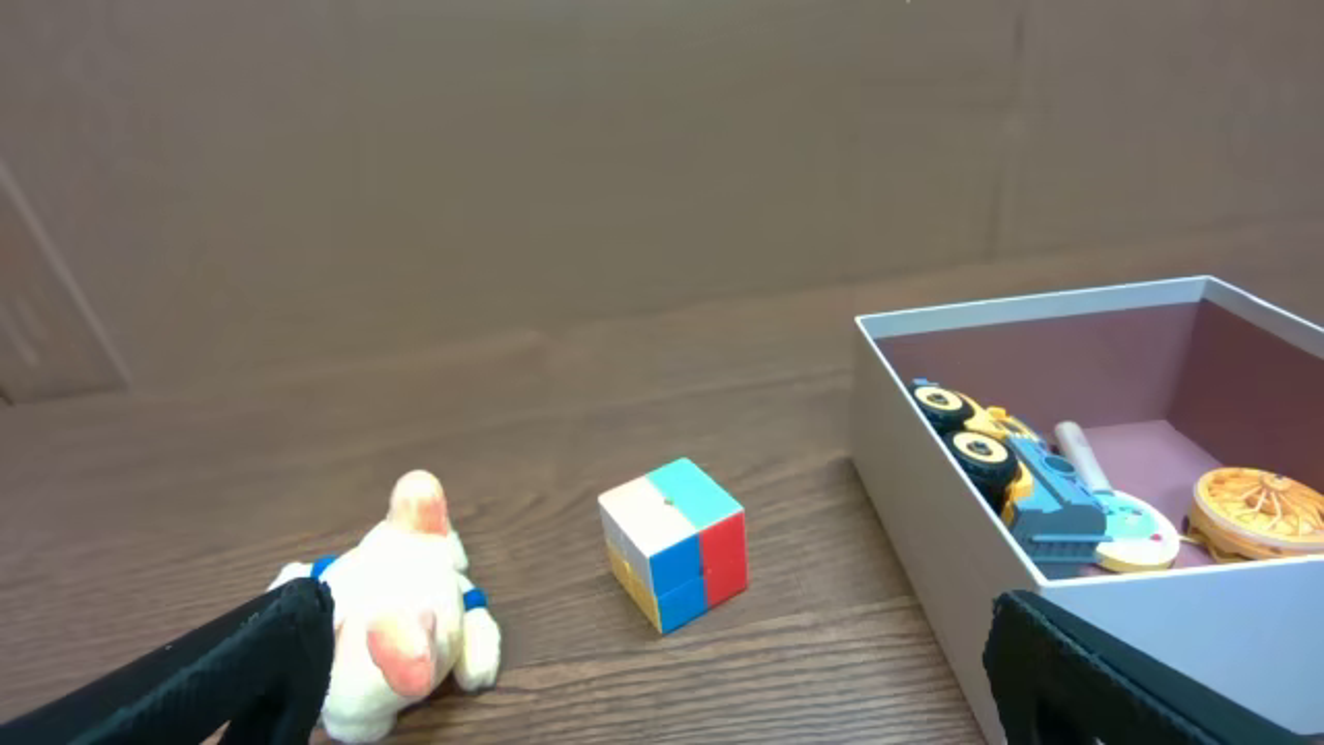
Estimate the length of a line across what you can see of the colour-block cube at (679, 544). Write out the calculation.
True size ≈ 6.6 cm
Endpoints: (642, 477), (713, 605)
Size in the image = √((713 − 642)² + (605 − 477)²) = 146 px
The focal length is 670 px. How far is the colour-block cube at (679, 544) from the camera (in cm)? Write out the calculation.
Distance from the camera = focal length × true size / size in the image = 670 × 6.6 / 146 = 30.3 cm
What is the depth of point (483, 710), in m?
0.27
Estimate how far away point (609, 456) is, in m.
0.42
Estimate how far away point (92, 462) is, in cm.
48.1
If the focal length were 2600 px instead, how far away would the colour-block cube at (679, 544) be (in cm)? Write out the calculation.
Distance from the camera = focal length × true size / size in the image = 2600 × 6.6 / 146 = 117.5 cm
